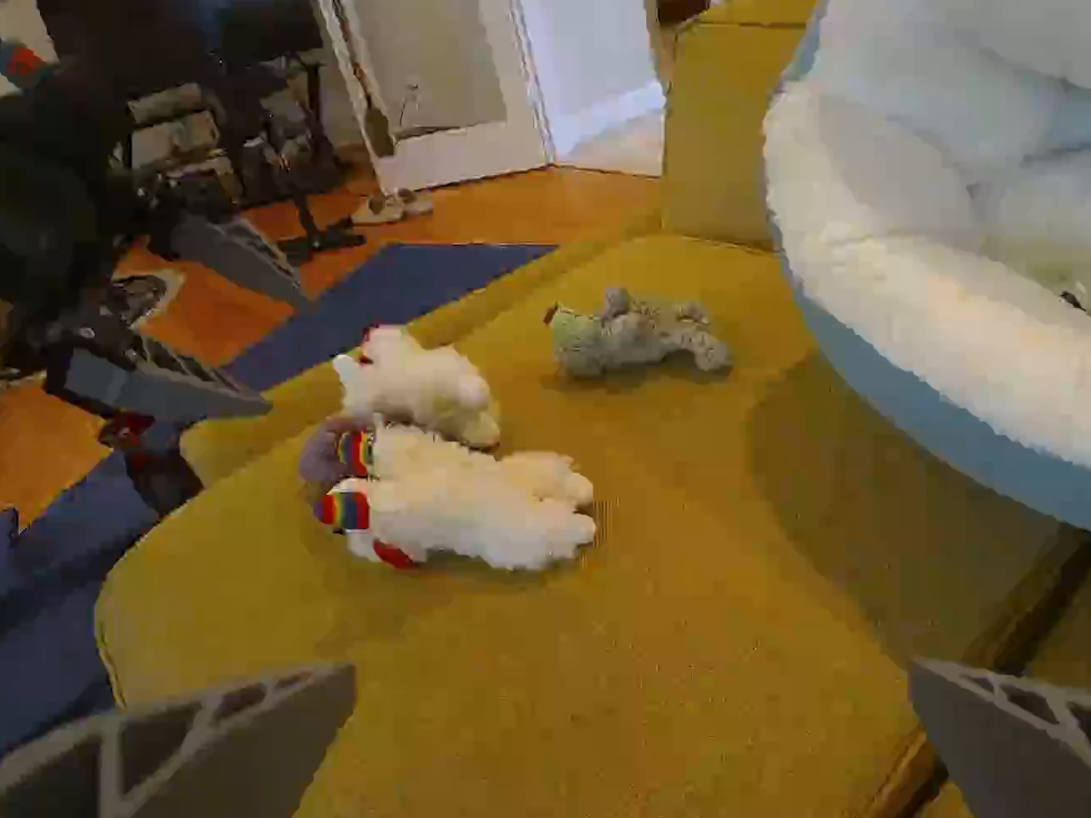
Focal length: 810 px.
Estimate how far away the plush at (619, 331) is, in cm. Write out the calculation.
Physical size ≈ 12.0 cm
Edge pixels: (553, 335), (709, 327)
Apparent size = √((709 - 553)² + (335 - 327)²) = 156 px
Depth = focal length × physical size / apparent size = 810 × 12.0 / 156 = 62.3 cm
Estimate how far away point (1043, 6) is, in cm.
37.4
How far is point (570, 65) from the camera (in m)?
3.535
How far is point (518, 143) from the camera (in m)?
3.541
